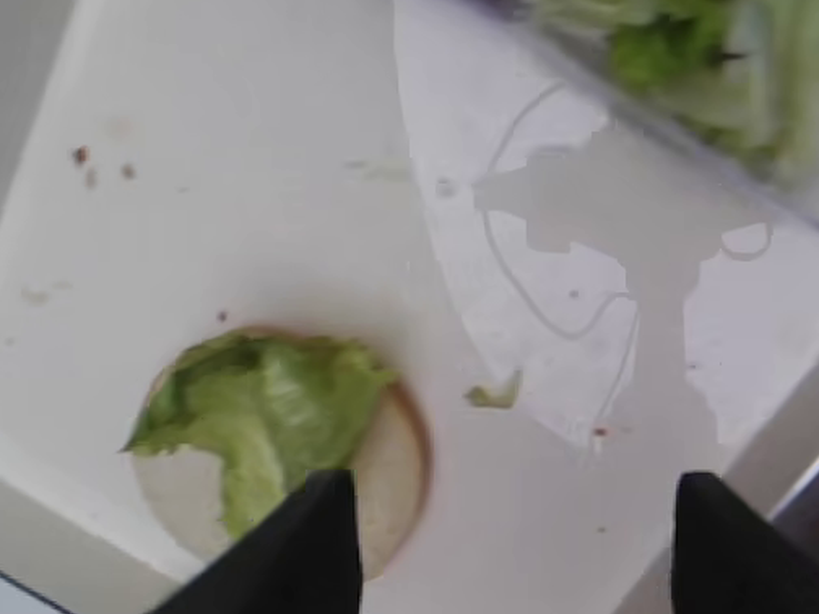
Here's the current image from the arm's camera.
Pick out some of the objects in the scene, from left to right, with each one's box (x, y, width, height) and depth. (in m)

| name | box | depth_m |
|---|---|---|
| green lettuce leaf | [125, 331, 270, 208] | 0.210 |
| round bread slice | [132, 385, 299, 195] | 0.243 |
| green lettuce leaf | [465, 369, 58, 40] | 0.243 |

